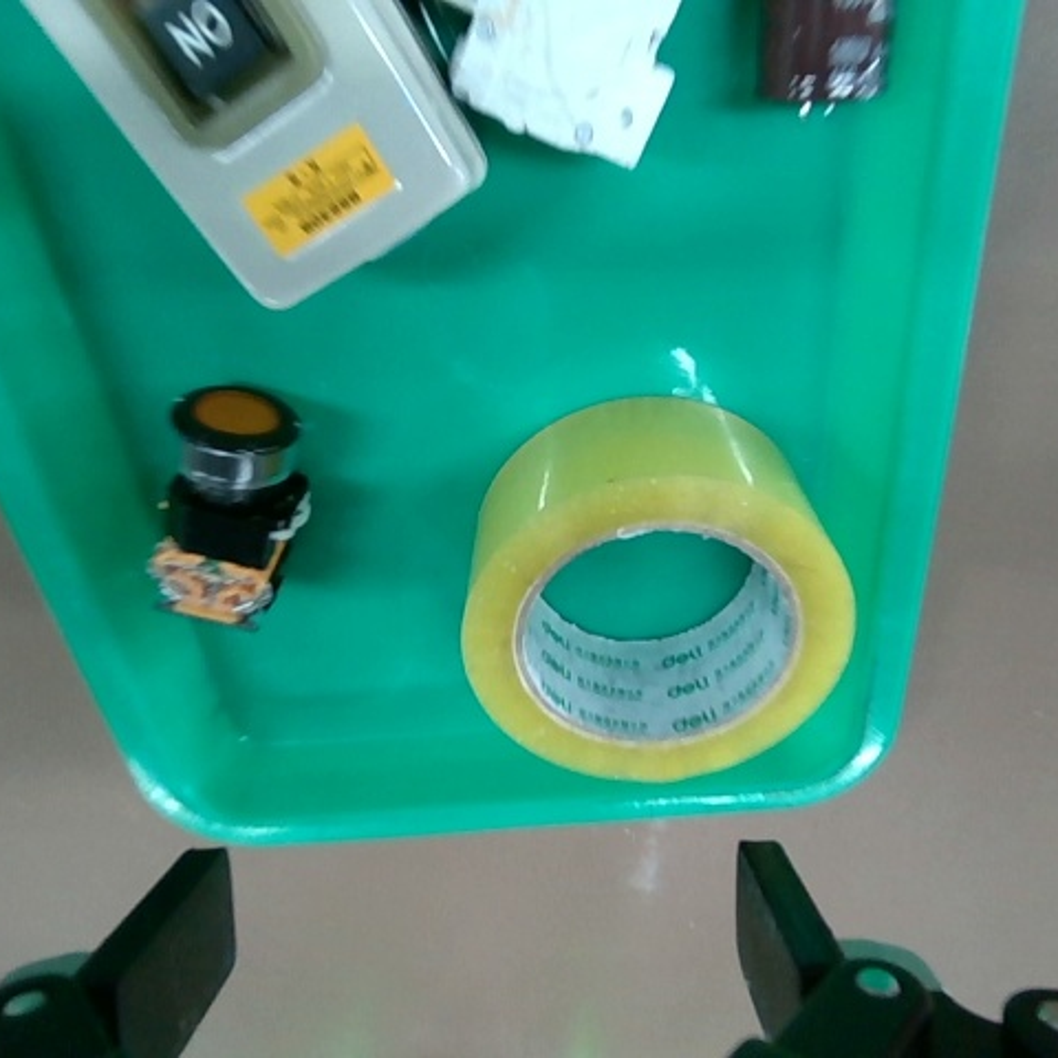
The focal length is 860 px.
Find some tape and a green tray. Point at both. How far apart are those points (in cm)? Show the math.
Tape: at (691, 704), depth ~ 27.5 cm
Green tray: at (783, 252), depth ~ 23.0 cm
Gap in the image plane ~ 13.2 cm
Depth gap = 27.5 - 23.0 = 4.5 cm
Distance = sqrt(gap in the image plane**2 + depth gap**2) = sqrt(13.2**2 + 4.5**2) = 13.9 cm
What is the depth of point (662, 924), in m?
0.395
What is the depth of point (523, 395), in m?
0.252
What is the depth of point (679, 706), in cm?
27.6
